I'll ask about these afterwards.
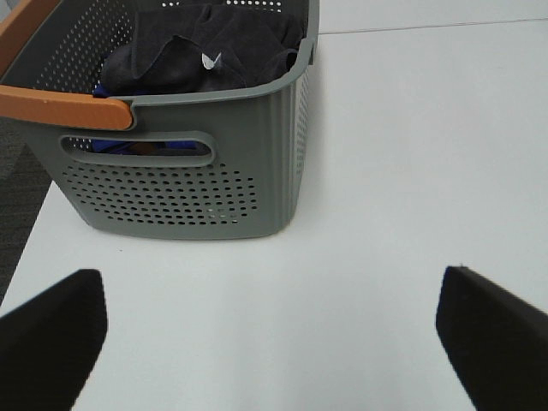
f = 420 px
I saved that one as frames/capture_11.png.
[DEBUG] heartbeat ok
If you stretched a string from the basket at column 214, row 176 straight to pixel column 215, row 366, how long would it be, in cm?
about 15.8 cm
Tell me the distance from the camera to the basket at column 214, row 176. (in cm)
about 35.2 cm
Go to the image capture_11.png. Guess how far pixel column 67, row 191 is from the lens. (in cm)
about 40.0 cm
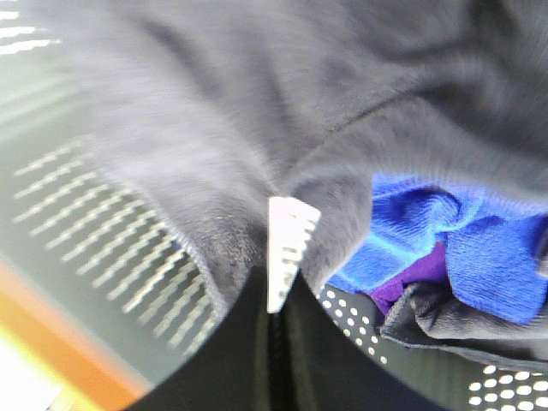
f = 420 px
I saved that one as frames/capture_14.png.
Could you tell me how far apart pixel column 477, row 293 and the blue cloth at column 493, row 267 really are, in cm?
about 1.6 cm
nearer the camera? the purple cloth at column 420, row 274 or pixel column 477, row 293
pixel column 477, row 293
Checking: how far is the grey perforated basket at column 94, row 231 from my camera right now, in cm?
about 24.7 cm
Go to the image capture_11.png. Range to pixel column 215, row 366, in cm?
about 35.4 cm
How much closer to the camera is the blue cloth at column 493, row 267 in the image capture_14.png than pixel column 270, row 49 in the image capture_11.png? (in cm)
27.6 cm
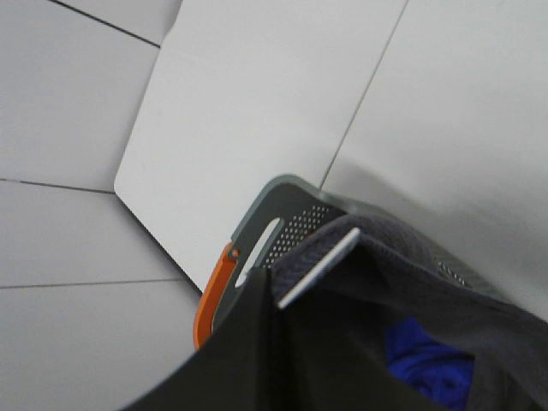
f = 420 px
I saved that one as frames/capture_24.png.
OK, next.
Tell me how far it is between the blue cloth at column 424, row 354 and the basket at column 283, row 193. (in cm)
about 23.6 cm
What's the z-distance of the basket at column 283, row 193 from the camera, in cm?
about 48.2 cm
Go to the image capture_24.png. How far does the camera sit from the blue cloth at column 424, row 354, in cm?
about 46.9 cm
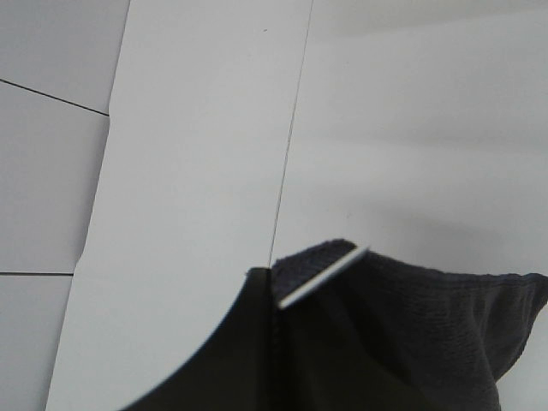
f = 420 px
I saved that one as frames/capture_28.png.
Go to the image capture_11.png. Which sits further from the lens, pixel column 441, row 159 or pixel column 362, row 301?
pixel column 441, row 159
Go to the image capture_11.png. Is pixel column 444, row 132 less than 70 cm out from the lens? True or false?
true
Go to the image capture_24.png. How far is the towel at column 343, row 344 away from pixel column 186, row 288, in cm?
about 92.5 cm
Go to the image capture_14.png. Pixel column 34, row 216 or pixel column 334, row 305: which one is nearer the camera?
pixel column 34, row 216
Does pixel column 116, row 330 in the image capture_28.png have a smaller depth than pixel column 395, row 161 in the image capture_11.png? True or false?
false
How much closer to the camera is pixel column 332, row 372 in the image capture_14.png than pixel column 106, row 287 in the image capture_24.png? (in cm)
80.6 cm
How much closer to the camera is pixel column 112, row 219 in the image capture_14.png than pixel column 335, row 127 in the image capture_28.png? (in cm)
37.4 cm
